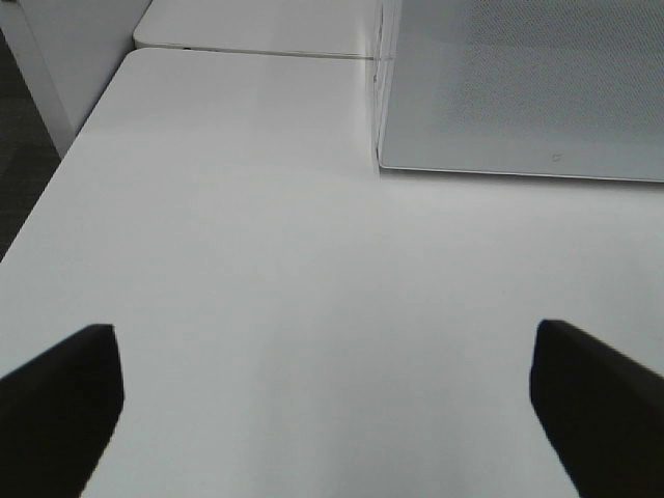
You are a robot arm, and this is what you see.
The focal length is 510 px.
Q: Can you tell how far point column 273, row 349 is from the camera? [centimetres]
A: 39.0 centimetres from the camera.
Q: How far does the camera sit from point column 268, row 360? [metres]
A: Estimated at 0.384 metres.
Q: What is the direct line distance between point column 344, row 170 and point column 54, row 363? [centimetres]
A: approx 44.2 centimetres
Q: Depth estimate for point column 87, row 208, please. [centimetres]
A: 48.8 centimetres or so.
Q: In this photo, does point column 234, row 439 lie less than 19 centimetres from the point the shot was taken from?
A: No
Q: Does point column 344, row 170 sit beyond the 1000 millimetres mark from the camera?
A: No
